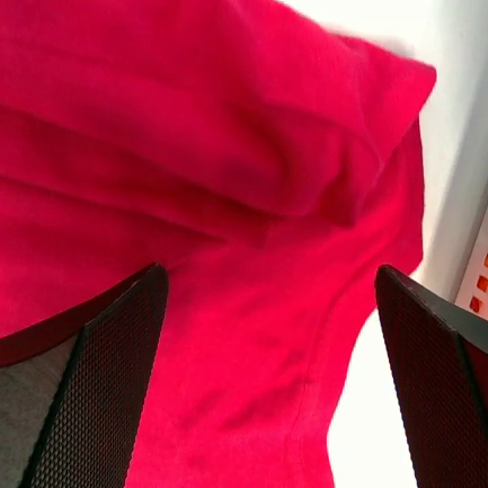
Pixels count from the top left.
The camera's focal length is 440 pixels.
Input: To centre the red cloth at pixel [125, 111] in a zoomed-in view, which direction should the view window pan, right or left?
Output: Left
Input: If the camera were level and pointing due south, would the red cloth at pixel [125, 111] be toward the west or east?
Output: East
